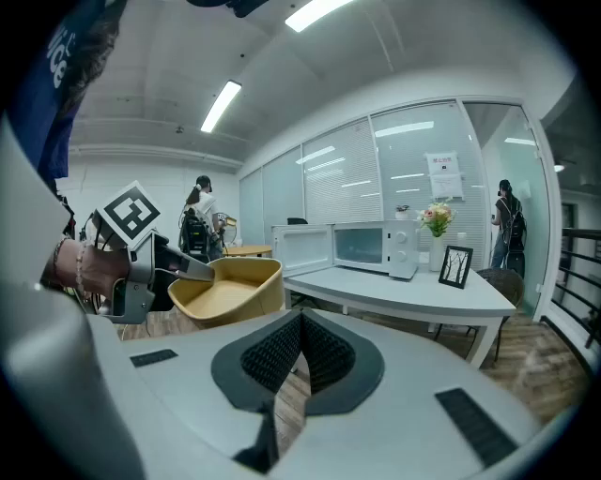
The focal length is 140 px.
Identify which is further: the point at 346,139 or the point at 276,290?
the point at 346,139

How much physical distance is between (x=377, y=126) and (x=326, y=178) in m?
0.937

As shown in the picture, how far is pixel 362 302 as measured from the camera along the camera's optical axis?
450mm

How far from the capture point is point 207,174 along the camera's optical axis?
2873 millimetres

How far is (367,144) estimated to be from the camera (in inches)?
55.98

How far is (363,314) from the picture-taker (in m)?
1.403

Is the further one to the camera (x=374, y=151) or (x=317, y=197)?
(x=317, y=197)

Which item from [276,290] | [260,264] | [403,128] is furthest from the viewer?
[403,128]

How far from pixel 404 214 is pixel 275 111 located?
10.552 feet

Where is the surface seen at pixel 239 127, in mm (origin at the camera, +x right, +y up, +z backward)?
(-1413, 2599, -2637)

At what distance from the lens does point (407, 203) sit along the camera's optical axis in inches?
48.91

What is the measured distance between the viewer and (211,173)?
2.949m

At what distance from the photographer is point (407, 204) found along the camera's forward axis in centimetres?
124.3

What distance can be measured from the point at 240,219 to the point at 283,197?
1.614 meters

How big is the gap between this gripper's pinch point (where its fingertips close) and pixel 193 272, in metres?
0.167

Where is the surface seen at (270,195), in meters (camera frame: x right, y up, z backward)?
(-0.572, 0.847, -2.604)

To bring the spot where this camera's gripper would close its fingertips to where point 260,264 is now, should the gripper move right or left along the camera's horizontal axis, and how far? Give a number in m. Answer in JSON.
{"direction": "left", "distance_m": 0.052}

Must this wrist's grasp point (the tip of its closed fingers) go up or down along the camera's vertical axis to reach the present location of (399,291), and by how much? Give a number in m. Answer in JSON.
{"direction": "down", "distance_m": 0.131}

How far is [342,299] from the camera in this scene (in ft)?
1.649

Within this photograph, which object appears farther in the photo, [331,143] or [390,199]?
[331,143]

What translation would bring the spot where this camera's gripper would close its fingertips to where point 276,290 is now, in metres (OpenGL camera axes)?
(-0.021, -0.005, -0.050)

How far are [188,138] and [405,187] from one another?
4.169 m

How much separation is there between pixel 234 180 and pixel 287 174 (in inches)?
75.13

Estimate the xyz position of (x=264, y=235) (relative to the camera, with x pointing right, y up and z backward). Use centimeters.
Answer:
(-74.3, 8.3, -282.6)

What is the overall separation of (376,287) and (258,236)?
2752mm

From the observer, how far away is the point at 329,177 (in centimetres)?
179.6

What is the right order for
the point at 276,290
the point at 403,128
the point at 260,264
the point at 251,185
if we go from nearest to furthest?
the point at 276,290 → the point at 260,264 → the point at 403,128 → the point at 251,185
